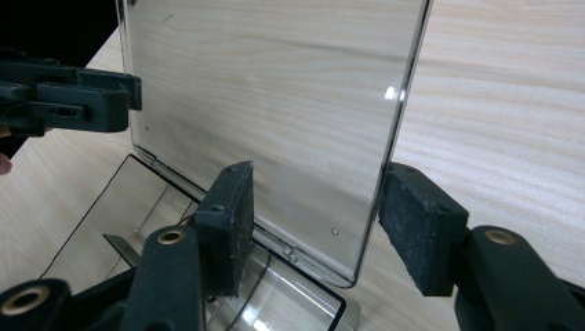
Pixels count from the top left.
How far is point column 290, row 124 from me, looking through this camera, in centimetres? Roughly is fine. Roughly 22cm
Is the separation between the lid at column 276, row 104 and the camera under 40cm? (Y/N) Y
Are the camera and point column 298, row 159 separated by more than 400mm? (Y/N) N
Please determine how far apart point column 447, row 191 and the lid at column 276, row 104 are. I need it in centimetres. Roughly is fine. Roughly 14cm
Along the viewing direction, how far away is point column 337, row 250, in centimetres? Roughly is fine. Roughly 17cm
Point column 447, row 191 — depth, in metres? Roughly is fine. Roughly 0.16m
